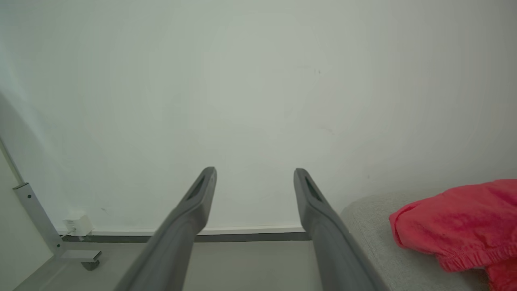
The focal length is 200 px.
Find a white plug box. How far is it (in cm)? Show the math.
Position in the image: (79, 223)
Endpoints: (68, 229), (90, 222)
Apparent span = sqrt((90 - 68)^2 + (229 - 222)^2) = 23 px
Real span: about 9.4 cm
Distance from the camera = focal length * real span / apparent span = 200 * 9.4 / 23 = 81.7 cm
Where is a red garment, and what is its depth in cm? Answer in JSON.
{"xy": [457, 225], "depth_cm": 22.3}
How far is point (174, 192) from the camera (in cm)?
74.7
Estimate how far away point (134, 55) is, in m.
0.578
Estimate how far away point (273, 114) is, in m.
0.600
